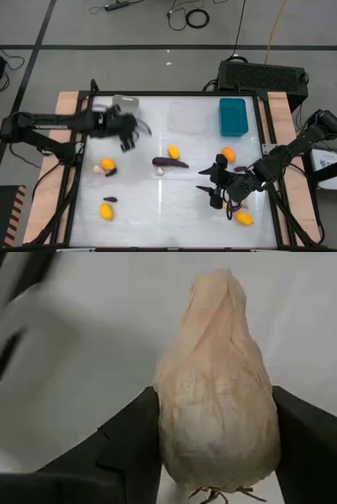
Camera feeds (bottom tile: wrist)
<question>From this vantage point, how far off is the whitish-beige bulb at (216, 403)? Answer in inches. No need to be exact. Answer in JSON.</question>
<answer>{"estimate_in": 3}</answer>
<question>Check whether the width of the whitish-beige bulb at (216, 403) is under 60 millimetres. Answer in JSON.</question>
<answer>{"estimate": true}</answer>
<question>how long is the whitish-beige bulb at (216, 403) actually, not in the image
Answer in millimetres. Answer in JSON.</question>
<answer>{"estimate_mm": 68}</answer>
